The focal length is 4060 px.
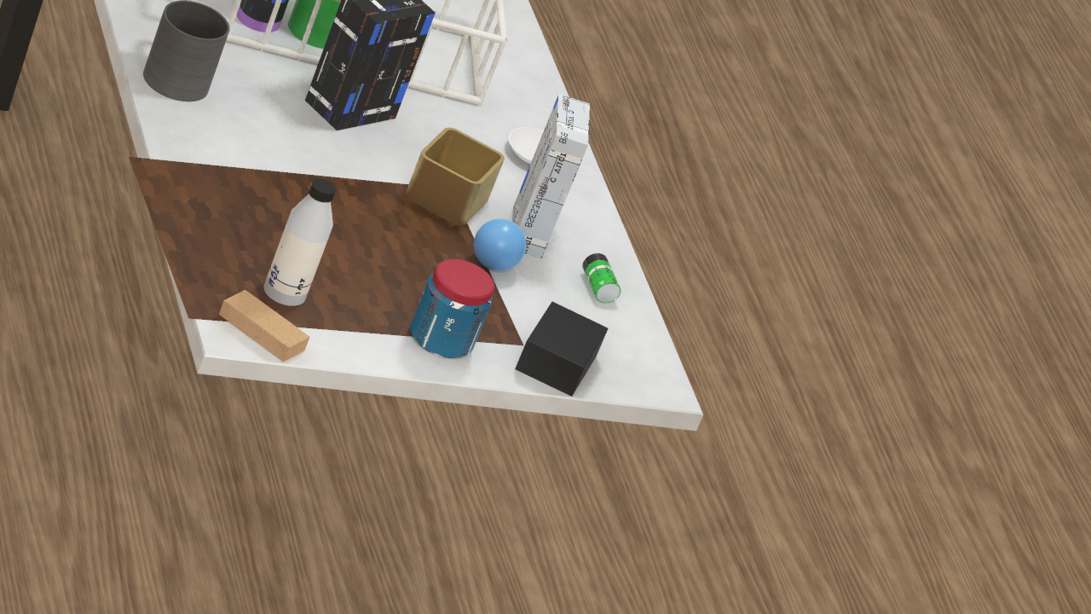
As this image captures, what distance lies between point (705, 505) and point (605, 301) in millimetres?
1429

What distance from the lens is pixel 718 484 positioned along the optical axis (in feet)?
21.408

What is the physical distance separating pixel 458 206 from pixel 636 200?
2055mm

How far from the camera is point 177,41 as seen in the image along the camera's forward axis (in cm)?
509.0

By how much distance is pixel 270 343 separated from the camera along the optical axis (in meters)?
4.757

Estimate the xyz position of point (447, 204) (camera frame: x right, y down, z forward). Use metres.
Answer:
(-0.123, -0.129, 5.109)

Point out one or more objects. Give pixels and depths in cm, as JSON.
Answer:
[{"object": "mug", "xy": [186, 50], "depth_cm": 509.4}, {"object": "bin", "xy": [454, 176], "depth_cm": 508.7}]

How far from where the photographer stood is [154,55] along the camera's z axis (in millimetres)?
5123

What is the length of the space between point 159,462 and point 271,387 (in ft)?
1.014

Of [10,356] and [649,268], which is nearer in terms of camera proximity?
[10,356]

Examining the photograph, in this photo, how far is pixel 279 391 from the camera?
632.9 centimetres

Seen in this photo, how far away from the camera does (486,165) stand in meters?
5.175

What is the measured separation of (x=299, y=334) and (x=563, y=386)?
0.341m

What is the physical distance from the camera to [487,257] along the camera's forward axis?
5.028 metres

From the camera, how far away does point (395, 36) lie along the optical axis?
5.157m

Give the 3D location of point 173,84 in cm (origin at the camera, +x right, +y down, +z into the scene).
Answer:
(-47.0, -28.0, 512.2)

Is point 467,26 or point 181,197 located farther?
point 467,26

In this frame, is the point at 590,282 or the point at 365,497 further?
the point at 365,497
